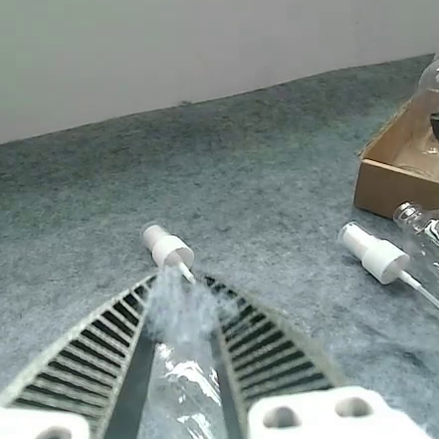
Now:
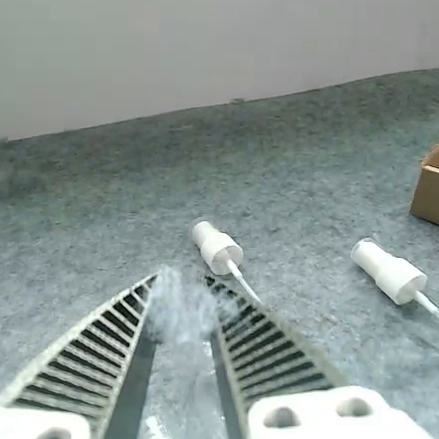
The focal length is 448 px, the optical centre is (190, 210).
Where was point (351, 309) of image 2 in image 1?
[302, 301]
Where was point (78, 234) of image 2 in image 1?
[27, 245]
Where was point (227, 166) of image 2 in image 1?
[177, 168]
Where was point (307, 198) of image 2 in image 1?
[256, 196]
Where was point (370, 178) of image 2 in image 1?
[316, 173]
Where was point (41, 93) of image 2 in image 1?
out of view
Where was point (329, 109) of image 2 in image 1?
[274, 108]
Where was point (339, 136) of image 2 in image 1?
[285, 134]
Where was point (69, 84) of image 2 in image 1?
[12, 92]
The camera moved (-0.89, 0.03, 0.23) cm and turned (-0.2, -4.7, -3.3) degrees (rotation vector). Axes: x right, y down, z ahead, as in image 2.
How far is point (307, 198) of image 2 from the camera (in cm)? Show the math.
In image 1: (256, 196)
Lens distortion: small
With the camera's turn undone = (256, 196) rotated by (0.2, 4.7, 3.3) degrees = (295, 199)
Shift in x = 295 - 307 = -12 px
Pixels from centre = 295 - 190 = 105 px
Depth = (focal length · move right - pixels from centre · move ahead) / shift = (448 · (-0.89) - 105 · 0.23) / (-12) = (-398.72 - 24.15) / (-12) = -422.87 / (-12) = 35.2 cm
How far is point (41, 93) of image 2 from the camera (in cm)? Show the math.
In image 1: out of view, so can't triangulate
Depth ≈ 43.2 cm
